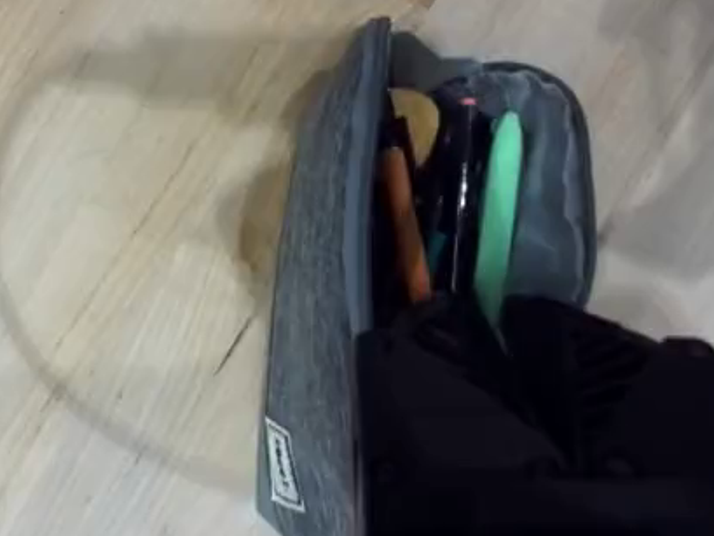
If I'm looking through this camera, how far away is the spot at pixel [171, 91], in millimeters? Number only. Answer: 285
Quick one: depth of the spot at pixel [653, 158], in millimeters? Number only. Answer: 325
Tell me if the spot at pixel [34, 68] is nearer to the camera than 400 mm. Answer yes or no. Answer: yes
For this image, determine the depth of the spot at pixel [231, 185]. (in millimeters) Number only. Answer: 293
What is the distance between the spot at pixel [231, 185] and the spot at pixel [171, 91], measured point to point, in millimeters? Number only. Answer: 50
the camera and the spot at pixel [142, 355] more than 370 mm apart? Answer yes or no. Answer: no
Where along the depth axis is the spot at pixel [123, 248], counting from the camera, in millimeters? Number only. Answer: 289
